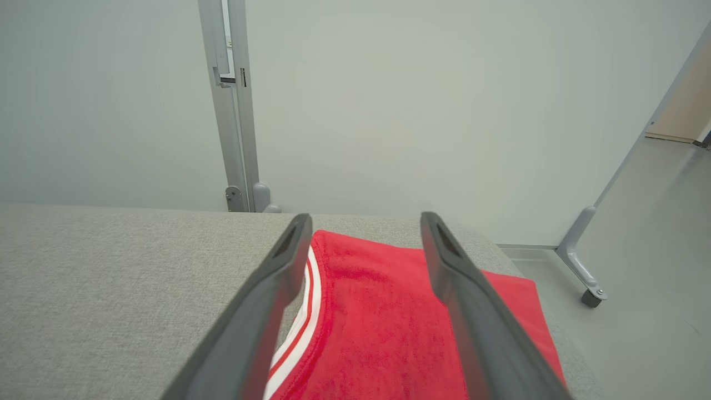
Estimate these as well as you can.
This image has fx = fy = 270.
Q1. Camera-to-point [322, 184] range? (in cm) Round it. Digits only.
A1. 69

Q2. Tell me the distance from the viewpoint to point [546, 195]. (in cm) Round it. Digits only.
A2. 78

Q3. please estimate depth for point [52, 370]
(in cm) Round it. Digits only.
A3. 19

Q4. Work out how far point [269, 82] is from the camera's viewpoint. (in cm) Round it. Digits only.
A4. 55

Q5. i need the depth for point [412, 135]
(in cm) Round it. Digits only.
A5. 65

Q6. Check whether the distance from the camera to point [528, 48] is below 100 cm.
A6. Yes.

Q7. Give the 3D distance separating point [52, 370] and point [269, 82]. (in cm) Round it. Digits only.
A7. 52

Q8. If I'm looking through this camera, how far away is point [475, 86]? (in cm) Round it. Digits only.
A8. 60

